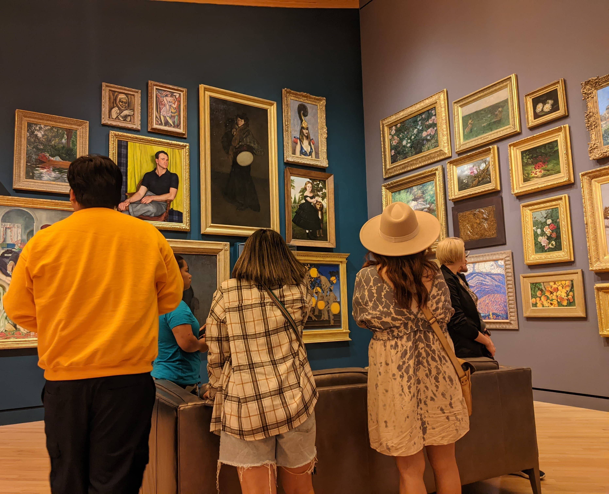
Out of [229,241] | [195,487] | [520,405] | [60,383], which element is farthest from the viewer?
[229,241]

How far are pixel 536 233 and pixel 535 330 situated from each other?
1.32 metres

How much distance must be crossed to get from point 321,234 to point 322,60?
11.2 feet

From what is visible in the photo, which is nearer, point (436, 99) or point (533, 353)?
point (533, 353)

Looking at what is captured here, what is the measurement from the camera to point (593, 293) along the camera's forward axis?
19.3 ft

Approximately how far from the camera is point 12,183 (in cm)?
634

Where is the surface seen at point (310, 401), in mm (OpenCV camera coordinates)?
(30, 745, 2295)

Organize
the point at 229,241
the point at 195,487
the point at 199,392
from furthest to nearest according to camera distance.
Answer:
the point at 229,241, the point at 199,392, the point at 195,487

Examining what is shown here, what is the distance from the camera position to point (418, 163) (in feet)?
27.1

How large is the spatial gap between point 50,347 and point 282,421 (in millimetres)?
1038

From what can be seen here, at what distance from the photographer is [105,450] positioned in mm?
1938

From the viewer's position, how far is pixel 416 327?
2.62m

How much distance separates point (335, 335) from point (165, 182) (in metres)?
3.88

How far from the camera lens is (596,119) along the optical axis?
5.88m

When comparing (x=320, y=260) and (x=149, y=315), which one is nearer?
(x=149, y=315)

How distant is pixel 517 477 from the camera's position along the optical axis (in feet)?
12.7

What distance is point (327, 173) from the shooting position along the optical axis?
8969 millimetres

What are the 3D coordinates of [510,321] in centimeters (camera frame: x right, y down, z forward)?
(292, 106, 676)

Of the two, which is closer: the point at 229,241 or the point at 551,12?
the point at 551,12

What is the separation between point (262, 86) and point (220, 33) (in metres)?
1.11

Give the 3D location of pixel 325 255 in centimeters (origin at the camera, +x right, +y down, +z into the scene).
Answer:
(38, 16, 851)

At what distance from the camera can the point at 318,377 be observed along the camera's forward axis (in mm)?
2977

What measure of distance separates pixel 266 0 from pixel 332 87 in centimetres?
196
